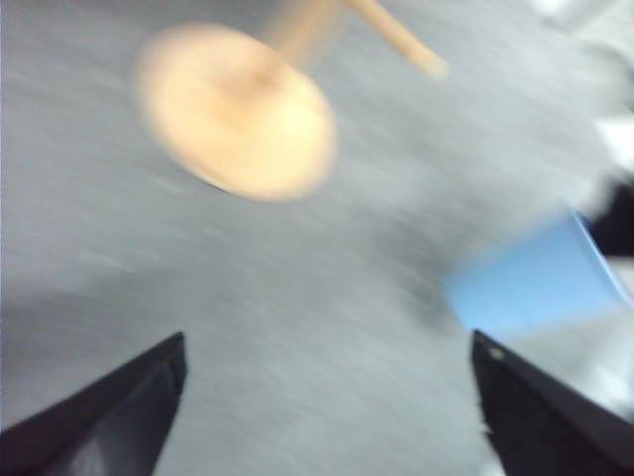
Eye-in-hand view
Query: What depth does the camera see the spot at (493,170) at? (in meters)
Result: 0.553 m
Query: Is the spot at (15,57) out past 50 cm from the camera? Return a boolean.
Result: false
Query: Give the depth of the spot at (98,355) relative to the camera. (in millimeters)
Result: 246 mm
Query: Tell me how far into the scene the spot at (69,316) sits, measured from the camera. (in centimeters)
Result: 24.5 cm
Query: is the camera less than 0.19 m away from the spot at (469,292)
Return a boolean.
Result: false
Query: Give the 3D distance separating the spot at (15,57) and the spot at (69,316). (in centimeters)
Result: 17.1 cm
